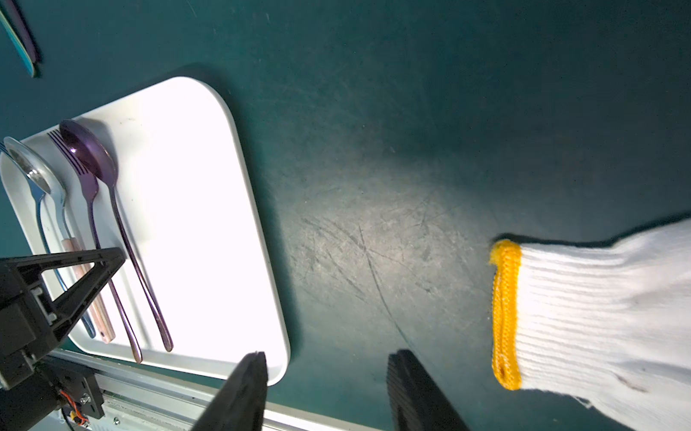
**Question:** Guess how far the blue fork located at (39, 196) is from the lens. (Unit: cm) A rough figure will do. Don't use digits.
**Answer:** Twenty-seven centimetres

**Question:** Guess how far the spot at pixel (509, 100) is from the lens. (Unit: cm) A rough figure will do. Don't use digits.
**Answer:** Fourteen centimetres

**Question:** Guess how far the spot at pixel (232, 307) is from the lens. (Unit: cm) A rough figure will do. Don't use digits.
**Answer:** Twenty-three centimetres

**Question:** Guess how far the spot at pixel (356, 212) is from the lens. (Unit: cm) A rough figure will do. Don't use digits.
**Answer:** Eighteen centimetres

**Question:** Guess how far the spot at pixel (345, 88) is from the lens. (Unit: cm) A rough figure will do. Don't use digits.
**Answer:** Sixteen centimetres

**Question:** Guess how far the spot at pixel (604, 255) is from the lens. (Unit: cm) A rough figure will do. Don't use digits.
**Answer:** Fourteen centimetres

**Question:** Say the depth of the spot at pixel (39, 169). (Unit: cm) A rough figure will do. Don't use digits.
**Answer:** Twenty-four centimetres

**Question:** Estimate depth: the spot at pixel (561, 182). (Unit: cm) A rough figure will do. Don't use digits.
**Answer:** Fifteen centimetres

